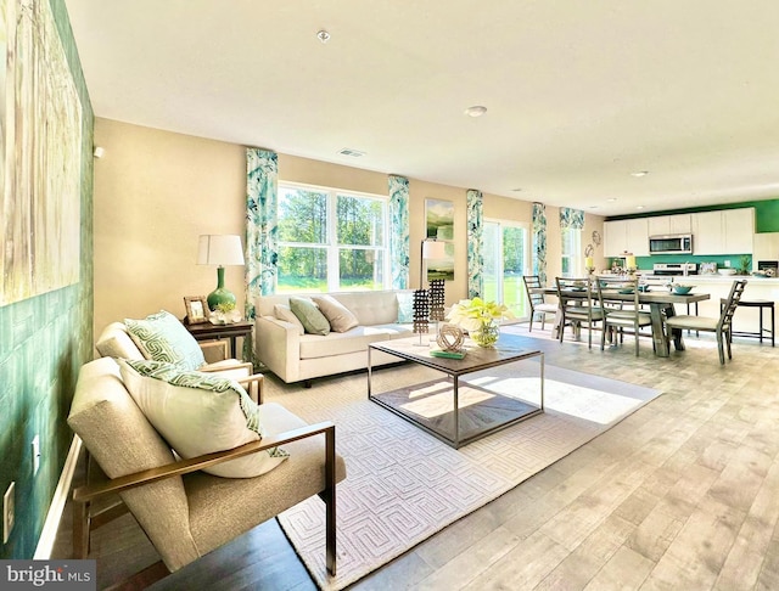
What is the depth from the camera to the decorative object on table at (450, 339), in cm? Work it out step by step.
Opposite edges: (448, 322), (448, 352)
Physical span across the view ≈ 22.3 cm
Apparent span = 352 - 322 = 30 px
Focal length ≈ 370 px
Depth = focal length * physical span / apparent span = 370 * 22.3 / 30 = 275.0 cm
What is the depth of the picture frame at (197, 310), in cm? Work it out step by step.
Opposite edges: (195, 295), (195, 324)
Physical span across the view ≈ 28.3 cm
Apparent span = 324 - 295 = 29 px
Depth = focal length * physical span / apparent span = 370 * 28.3 / 29 = 361.1 cm
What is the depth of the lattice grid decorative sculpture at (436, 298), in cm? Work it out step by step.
Opposite edges: (436, 279), (437, 322)
Physical span across the view ≈ 39.3 cm
Apparent span = sqrt((437 - 436)^2 + (322 - 279)^2) = 43 px
Depth = focal length * physical span / apparent span = 370 * 39.3 / 43 = 338.2 cm
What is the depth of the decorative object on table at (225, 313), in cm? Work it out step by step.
Opposite edges: (208, 319), (241, 317)
Physical span across the view ≈ 31.8 cm
Apparent span = sqrt((241 - 208)^2 + (319 - 317)^2) = 33 px
Depth = focal length * physical span / apparent span = 370 * 31.8 / 33 = 356.5 cm
